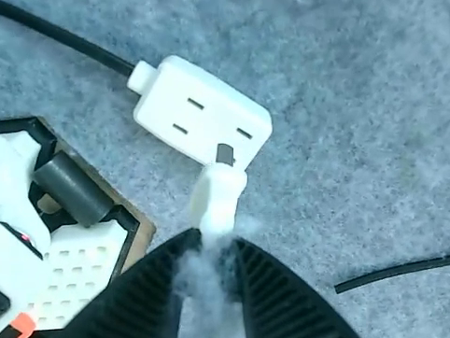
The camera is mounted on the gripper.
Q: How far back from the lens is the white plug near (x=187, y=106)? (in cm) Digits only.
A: 15.8
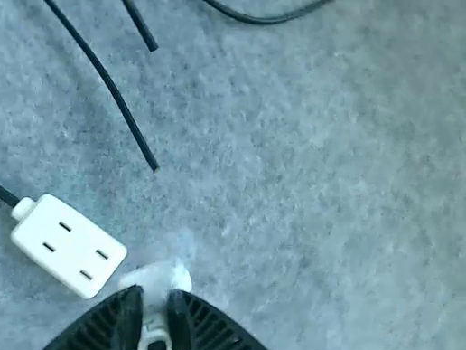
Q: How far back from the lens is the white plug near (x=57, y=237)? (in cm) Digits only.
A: 19.2
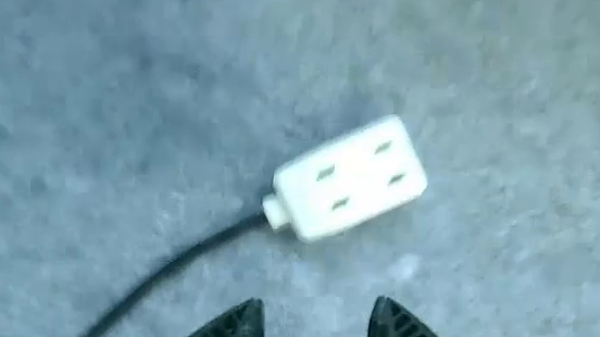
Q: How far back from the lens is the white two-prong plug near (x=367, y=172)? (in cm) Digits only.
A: 17.1
